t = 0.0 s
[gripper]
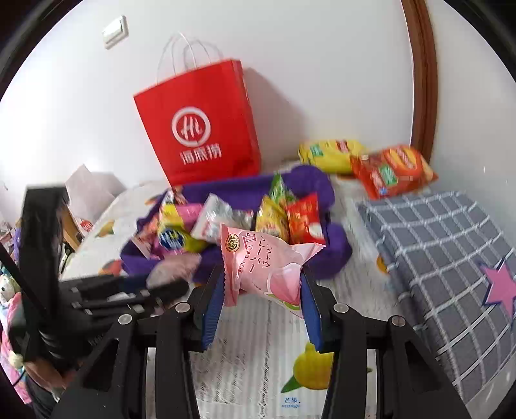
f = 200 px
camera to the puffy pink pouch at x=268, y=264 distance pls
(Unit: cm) 11.2
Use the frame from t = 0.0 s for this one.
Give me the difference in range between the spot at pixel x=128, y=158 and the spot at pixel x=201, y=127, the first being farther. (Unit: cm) 16.5
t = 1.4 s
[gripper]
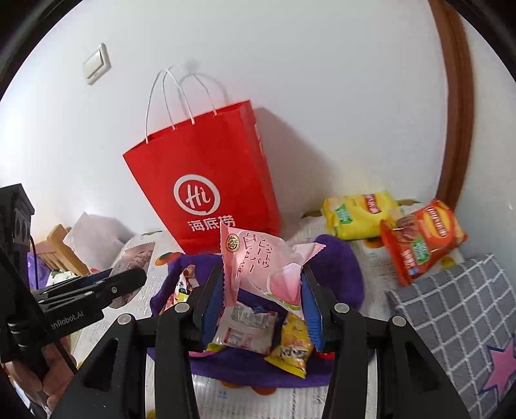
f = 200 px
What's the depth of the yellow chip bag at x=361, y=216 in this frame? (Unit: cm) 34.8
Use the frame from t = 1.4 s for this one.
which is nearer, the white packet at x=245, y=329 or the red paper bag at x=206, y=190 white packet
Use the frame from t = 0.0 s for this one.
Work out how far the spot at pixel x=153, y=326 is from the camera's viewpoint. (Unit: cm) 6.6
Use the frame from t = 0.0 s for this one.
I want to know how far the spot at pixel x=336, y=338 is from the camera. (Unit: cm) 6.2
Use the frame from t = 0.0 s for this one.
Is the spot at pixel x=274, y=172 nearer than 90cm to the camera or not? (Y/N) Y.
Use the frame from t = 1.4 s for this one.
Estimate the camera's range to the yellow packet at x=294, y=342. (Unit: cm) 20.1
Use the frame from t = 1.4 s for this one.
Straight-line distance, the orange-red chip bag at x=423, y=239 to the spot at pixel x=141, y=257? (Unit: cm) 39.8
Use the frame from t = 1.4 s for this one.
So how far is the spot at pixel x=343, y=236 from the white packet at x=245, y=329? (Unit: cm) 23.2
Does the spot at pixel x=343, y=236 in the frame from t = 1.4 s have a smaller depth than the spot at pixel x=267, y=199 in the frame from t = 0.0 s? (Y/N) N.
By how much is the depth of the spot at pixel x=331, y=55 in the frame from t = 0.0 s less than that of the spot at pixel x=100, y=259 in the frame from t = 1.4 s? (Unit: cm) 15.1
